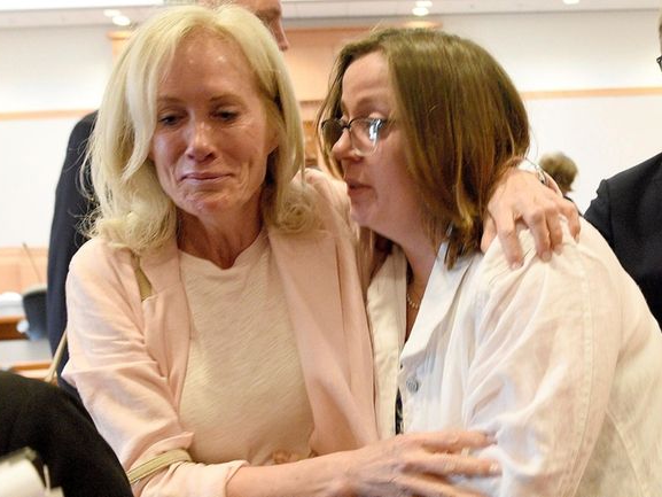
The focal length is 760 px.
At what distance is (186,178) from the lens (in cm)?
132

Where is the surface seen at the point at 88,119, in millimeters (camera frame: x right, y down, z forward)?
(-569, -302, 1787)

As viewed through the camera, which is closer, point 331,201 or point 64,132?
point 331,201

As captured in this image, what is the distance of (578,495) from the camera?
1136 millimetres

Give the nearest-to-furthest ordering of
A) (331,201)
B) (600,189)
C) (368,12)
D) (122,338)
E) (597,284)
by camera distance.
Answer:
(597,284), (122,338), (331,201), (600,189), (368,12)

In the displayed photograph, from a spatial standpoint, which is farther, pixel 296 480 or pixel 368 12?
pixel 368 12

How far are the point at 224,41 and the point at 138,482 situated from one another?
0.77 metres

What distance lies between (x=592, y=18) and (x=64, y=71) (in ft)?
19.1

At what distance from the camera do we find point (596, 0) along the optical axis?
792cm

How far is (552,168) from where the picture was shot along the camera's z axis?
4.84 metres

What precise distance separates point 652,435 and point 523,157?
511 mm

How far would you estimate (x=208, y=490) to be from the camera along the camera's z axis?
123cm

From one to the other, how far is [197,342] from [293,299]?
0.62ft

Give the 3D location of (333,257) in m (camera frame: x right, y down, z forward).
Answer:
(0.00, 0.02, 1.44)

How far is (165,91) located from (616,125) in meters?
8.12

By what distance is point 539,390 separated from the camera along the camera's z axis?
1044mm

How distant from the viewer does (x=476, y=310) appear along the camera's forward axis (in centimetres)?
116

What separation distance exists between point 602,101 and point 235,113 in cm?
796

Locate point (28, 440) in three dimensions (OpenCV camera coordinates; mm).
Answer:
(-336, 212, 844)

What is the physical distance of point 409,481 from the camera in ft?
3.73

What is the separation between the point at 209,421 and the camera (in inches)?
52.4

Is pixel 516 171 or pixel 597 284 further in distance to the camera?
pixel 516 171

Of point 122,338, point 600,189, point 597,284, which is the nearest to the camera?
point 597,284
